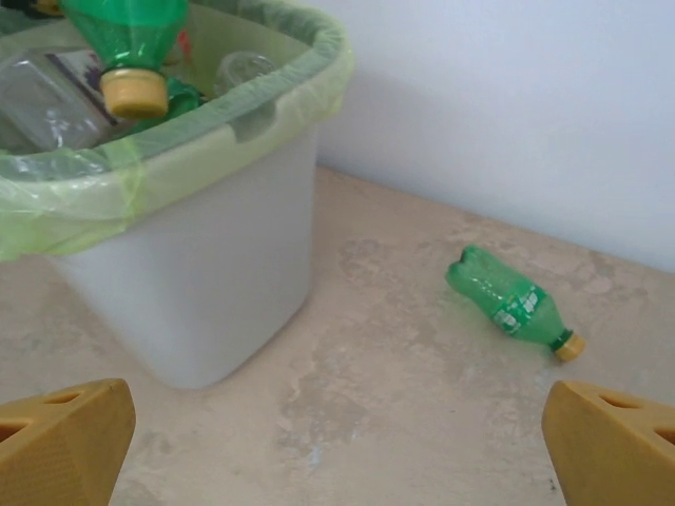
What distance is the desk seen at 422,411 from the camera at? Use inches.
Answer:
16.3
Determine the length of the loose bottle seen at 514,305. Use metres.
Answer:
0.158
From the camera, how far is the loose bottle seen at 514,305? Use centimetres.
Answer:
44.2
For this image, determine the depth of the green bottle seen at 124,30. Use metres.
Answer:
0.219
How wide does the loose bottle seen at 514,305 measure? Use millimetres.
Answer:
60
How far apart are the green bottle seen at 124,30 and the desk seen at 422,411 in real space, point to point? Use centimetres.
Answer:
39.4
